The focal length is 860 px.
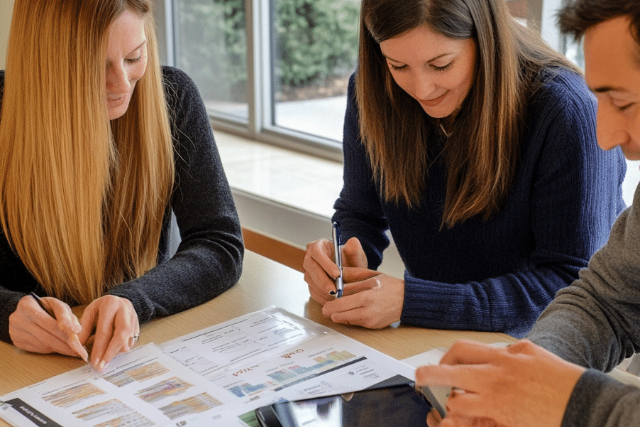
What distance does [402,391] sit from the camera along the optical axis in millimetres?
1034

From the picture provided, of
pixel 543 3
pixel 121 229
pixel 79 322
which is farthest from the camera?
pixel 543 3

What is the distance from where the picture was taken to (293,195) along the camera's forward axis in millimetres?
2889

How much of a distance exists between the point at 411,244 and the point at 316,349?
540mm

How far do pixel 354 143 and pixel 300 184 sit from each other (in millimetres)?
1279

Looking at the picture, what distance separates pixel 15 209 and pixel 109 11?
37 cm

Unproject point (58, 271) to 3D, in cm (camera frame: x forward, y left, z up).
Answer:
(148, 44, -10)

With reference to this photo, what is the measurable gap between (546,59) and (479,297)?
50cm

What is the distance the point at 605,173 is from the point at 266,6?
2070mm

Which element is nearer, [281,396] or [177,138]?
[281,396]

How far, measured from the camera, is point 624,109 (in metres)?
0.89

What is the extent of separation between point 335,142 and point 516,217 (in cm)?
173

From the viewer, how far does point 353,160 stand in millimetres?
1730

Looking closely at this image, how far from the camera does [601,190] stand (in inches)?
55.4

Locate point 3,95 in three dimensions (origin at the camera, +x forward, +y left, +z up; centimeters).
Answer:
(152, 55, 21)

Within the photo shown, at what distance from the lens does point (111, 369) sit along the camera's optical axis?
1.16m

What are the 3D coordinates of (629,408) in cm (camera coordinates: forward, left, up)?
(81, -29, -19)

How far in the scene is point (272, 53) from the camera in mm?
3304

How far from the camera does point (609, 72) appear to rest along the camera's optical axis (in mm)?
874

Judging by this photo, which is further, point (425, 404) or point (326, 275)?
point (326, 275)

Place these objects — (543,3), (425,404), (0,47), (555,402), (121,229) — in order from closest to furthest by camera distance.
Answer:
(555,402) < (425,404) < (121,229) < (543,3) < (0,47)

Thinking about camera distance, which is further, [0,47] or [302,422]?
[0,47]

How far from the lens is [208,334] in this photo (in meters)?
1.27
